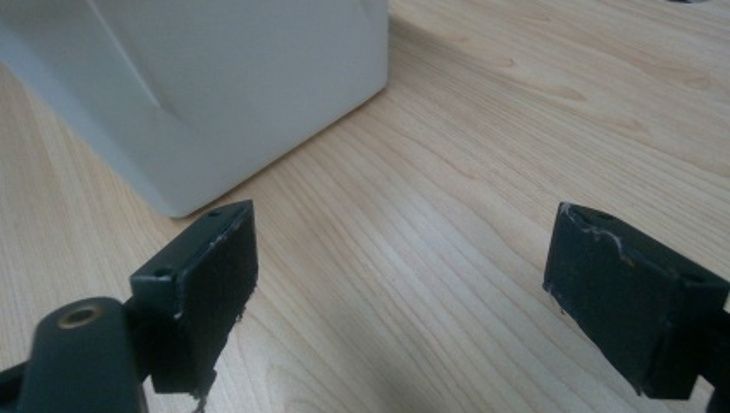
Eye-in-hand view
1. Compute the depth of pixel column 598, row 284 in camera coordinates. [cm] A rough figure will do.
Somewhere near 8 cm.
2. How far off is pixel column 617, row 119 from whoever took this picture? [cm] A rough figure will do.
Roughly 21 cm from the viewpoint.
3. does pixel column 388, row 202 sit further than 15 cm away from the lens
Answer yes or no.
yes
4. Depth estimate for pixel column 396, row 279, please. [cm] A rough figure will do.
I'd estimate 16 cm.
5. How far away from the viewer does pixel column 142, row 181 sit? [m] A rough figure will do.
Close to 0.16 m.
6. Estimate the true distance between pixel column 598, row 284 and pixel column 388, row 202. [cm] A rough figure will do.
Best guess: 12 cm.
